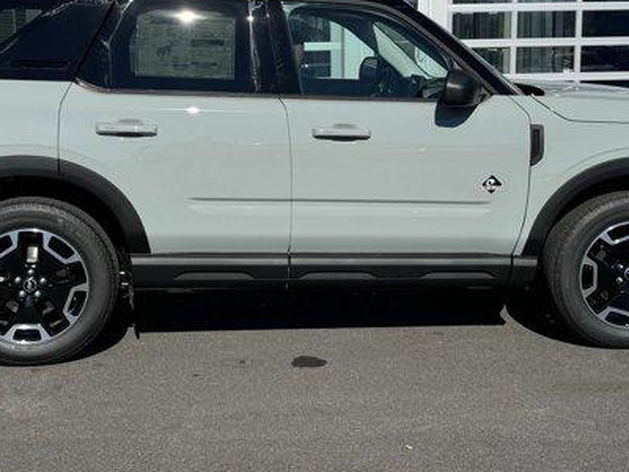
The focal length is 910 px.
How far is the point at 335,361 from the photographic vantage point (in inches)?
179

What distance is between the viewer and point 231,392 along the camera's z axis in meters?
4.15

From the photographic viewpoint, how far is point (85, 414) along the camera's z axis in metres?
3.88

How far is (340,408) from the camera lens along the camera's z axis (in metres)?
3.98

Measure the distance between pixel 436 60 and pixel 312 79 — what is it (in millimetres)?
637

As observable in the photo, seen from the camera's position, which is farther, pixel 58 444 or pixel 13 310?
pixel 13 310

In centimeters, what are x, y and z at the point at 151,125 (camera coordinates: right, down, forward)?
(-76, -52, 422)

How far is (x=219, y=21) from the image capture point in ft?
14.4

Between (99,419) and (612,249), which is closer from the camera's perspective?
(99,419)

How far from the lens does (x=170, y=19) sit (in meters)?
4.34

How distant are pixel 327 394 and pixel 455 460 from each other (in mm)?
798

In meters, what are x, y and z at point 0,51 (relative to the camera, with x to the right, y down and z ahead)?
(-1.49, -0.88, 4.23)

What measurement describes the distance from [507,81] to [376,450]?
207 centimetres

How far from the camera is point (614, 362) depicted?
458cm

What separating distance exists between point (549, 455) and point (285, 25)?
2.30 m

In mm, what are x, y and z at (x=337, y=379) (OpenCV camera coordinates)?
(105, 671, 4303)

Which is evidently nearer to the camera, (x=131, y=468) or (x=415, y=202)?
(x=131, y=468)

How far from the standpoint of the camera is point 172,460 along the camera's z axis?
11.4 feet

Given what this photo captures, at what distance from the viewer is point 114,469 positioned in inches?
134

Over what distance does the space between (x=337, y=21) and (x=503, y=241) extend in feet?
4.53

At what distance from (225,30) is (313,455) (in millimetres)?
2070
